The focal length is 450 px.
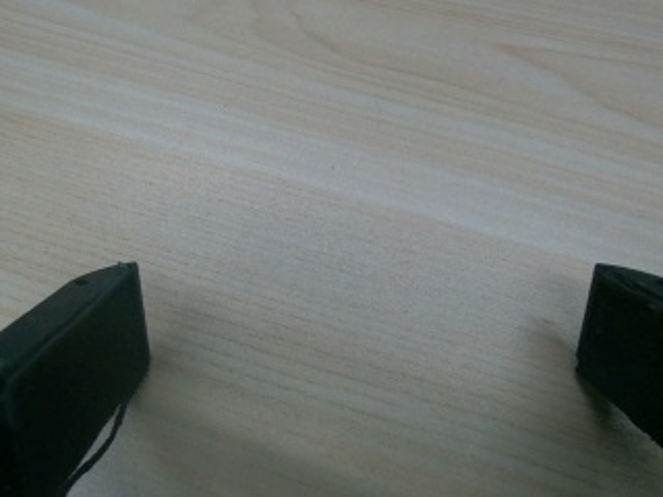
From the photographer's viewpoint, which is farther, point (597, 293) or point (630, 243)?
point (630, 243)

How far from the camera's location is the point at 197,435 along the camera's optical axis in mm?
91

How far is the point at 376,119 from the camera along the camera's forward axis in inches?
5.11

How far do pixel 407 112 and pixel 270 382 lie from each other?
0.276 ft

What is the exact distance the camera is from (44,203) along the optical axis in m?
0.12

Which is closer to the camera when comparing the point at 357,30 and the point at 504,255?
the point at 504,255

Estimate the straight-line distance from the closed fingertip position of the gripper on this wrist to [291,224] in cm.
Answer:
2.1

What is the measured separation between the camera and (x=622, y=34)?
0.15 meters

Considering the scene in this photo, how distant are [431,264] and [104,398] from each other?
2.94 inches

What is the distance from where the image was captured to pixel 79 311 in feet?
0.21

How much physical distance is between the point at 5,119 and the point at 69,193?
36 mm

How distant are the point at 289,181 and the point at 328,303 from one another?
36 millimetres

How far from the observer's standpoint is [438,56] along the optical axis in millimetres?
142

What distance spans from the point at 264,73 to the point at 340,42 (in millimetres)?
28

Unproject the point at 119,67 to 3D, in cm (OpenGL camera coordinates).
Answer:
(-6.6, 5.6, -13.7)

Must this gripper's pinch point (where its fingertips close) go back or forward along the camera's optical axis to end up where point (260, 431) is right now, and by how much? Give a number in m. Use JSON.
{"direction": "back", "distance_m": 0.021}

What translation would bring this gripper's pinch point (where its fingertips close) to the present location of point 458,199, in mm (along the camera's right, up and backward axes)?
(27, 19, -5)

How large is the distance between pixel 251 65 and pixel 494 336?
4.13 inches

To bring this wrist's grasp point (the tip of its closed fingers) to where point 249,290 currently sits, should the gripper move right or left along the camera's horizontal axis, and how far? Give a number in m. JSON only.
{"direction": "left", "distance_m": 0.026}

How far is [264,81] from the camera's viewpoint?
5.34 inches

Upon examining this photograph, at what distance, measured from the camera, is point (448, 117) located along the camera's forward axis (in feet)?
0.43

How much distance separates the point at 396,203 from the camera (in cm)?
11.7

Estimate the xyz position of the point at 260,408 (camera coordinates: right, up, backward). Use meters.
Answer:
(-0.015, -0.033, -0.093)

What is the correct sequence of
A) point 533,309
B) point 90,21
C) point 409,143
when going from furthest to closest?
point 90,21 → point 409,143 → point 533,309

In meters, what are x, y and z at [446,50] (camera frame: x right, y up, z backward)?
(0.037, 0.063, -0.143)

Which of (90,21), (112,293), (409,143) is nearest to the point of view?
(112,293)

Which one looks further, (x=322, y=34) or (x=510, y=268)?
(x=322, y=34)
